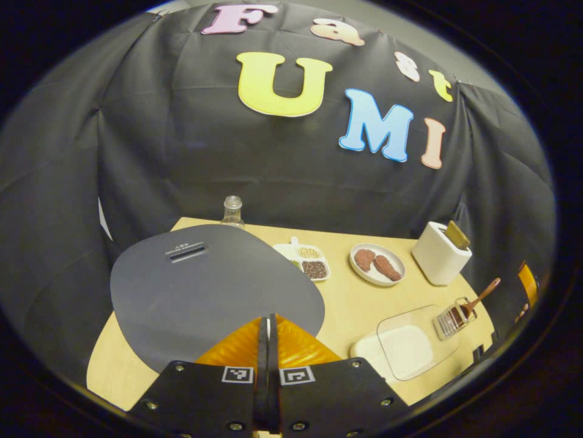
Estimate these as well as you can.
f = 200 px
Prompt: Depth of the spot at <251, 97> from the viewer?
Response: 52.5cm

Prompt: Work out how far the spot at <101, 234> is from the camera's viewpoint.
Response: 44.0cm

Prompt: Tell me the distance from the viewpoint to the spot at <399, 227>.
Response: 92.0cm

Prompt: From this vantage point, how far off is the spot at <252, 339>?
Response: 9.6cm

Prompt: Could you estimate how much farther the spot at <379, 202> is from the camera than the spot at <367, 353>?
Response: 54.8cm

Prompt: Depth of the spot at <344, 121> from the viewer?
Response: 62.3cm

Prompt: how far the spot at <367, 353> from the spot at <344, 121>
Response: 78.7cm

